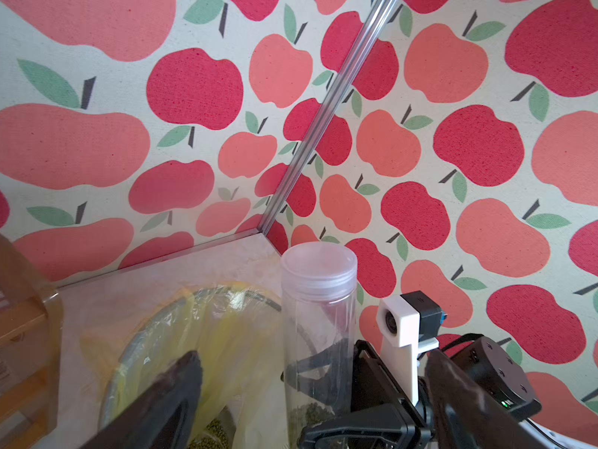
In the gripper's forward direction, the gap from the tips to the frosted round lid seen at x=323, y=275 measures 6.9 centimetres.
